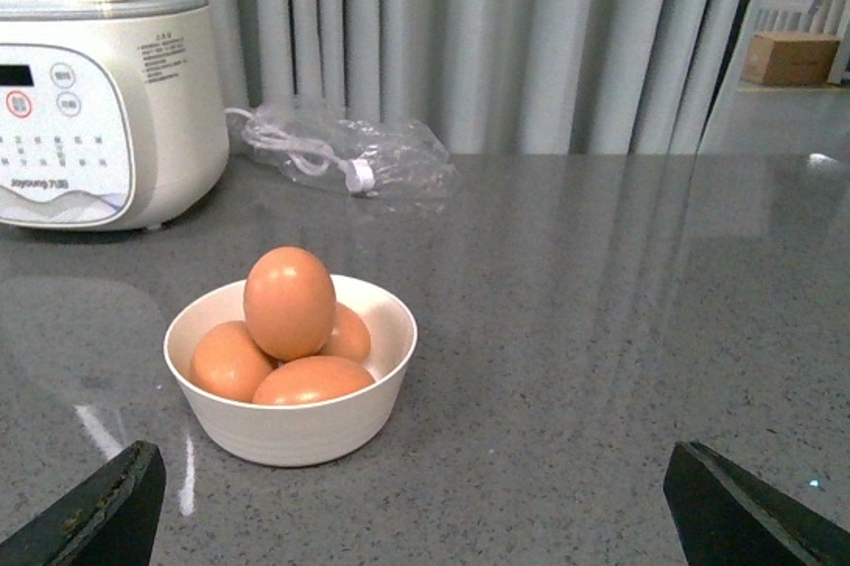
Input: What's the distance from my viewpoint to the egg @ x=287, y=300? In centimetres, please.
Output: Roughly 26.9cm.
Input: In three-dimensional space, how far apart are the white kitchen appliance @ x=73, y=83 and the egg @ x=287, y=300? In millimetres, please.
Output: About 270mm apart.
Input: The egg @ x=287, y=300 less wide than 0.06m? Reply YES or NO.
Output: YES
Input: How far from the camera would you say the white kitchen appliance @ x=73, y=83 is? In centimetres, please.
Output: 42.0cm.
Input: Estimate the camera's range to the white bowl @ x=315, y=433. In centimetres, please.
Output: It's about 25.7cm away.
